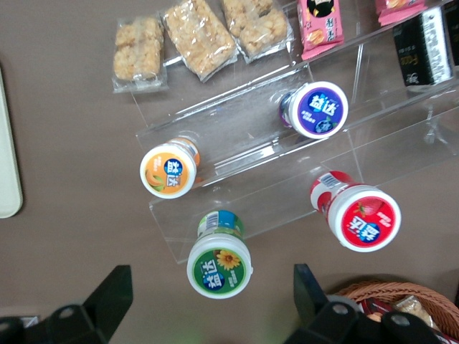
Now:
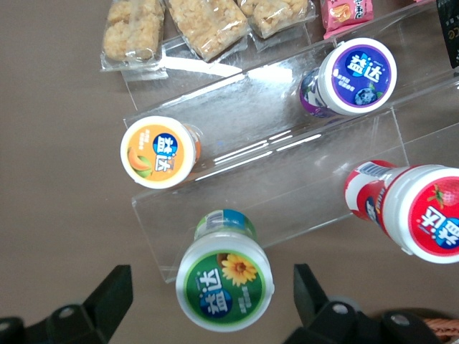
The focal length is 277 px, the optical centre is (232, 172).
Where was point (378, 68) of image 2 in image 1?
[333, 104]
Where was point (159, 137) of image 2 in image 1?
[168, 161]
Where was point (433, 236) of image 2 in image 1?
[358, 235]
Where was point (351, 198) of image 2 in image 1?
[314, 200]
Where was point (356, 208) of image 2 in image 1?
[317, 209]
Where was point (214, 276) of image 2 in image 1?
[211, 264]
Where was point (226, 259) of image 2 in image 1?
[219, 253]
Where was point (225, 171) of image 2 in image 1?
[219, 181]
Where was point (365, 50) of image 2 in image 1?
[323, 91]
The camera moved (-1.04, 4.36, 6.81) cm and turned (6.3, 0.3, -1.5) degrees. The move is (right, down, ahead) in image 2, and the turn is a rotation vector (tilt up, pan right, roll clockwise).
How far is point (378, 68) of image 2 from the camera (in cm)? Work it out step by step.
Match in image 1: (333, 104)
Lens distortion: small
Corrected for the turn = (333, 104) rotated by (-6.3, -0.3, 1.5) degrees = (331, 138)
Disparity in y = 138 - 68 = 70 px
Pixels from centre = 138 - 172 = -34 px
Depth = (focal length * move down - pixels from centre * move ahead) / disparity = (277 * 4.36 - (-34) * 6.81) / 70 = (1207.72 - (-231.54)) / 70 = 1439.26 / 70 = 20.6 cm
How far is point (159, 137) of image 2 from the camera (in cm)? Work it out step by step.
Match in image 1: (168, 161)
Lens distortion: small
Corrected for the turn = (168, 161) rotated by (-6.3, -0.3, 1.5) degrees = (166, 190)
Disparity in y = 190 - 137 = 53 px
Pixels from centre = 190 - 172 = 18 px
Depth = (focal length * move down - pixels from centre * move ahead) / disparity = (277 * 4.36 - 18 * 6.81) / 53 = (1207.72 - 122.58) / 53 = 1085.14 / 53 = 20.5 cm
